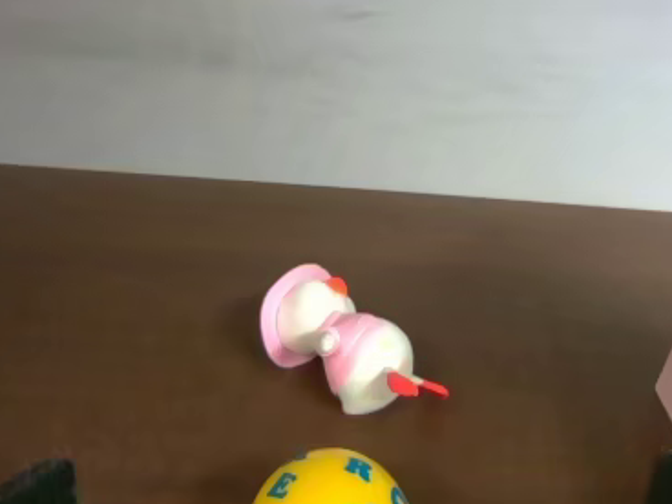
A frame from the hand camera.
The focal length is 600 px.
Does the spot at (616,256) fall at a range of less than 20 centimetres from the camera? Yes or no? no
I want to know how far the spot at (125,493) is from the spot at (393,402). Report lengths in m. 0.15 metres
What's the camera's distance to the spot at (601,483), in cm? 30 centimetres
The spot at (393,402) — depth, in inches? 14 inches
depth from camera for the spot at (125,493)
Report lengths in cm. 29 centimetres
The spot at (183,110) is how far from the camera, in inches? 24 inches
